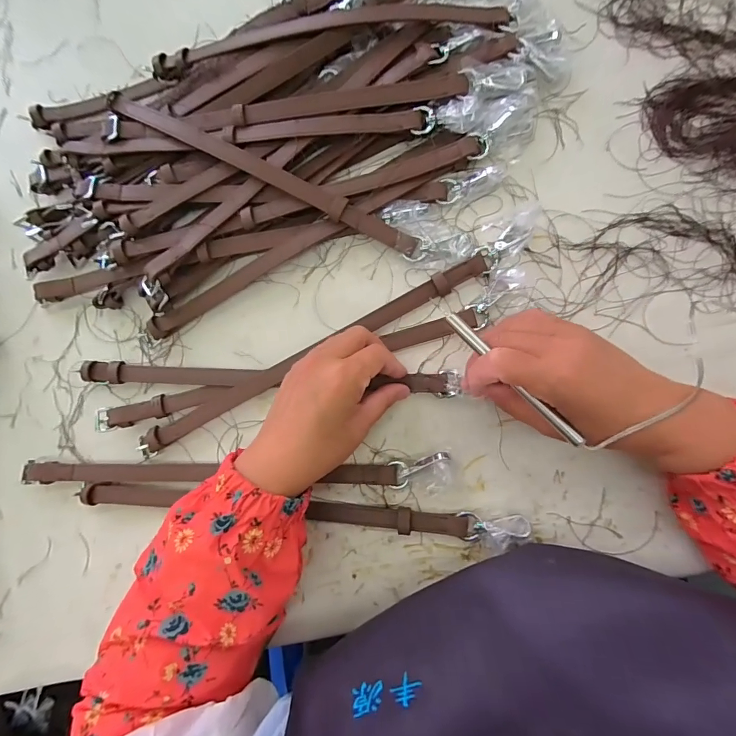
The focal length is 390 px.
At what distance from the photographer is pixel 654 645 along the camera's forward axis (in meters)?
0.214

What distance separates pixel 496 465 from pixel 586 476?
0.067m

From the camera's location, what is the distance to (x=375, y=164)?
35.6 cm

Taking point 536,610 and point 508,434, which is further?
point 508,434

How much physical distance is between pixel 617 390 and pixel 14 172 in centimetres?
59.1

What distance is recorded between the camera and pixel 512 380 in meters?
0.248

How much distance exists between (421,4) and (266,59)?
0.458 ft

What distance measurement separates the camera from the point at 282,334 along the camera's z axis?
0.352 meters

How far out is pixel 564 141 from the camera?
0.330 meters

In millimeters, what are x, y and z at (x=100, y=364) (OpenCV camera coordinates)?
(-246, -3, 361)

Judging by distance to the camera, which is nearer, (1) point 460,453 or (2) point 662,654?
(2) point 662,654

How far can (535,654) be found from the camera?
0.718 ft

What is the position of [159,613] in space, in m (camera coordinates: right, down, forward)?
(-0.134, 0.157, 0.252)

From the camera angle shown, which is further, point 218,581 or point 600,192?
point 600,192

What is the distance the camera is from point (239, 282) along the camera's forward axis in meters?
0.363

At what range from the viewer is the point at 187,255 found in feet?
1.117

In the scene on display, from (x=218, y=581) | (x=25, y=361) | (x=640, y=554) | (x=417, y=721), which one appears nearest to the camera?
(x=417, y=721)

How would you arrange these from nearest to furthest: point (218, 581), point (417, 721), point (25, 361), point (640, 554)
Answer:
point (417, 721) → point (218, 581) → point (640, 554) → point (25, 361)

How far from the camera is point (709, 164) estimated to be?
304 mm

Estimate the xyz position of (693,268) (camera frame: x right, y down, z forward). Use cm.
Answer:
(25.5, -7.8, 30.7)

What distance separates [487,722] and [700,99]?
1.470ft

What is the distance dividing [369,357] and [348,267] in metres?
0.112

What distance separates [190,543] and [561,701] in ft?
0.718
